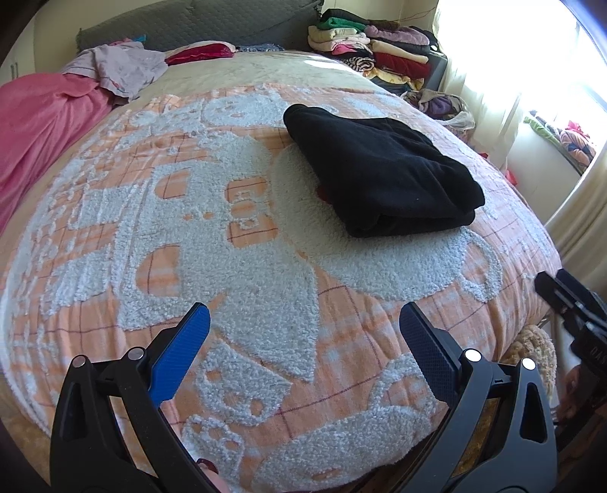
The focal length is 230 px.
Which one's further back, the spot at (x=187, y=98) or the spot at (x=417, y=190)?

spot at (x=187, y=98)

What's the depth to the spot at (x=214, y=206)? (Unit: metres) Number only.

0.230

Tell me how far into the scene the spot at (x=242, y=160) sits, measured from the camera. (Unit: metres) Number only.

0.289

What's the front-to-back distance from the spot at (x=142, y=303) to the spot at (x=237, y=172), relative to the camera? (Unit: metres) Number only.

0.120

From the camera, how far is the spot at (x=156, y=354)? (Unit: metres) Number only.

0.065

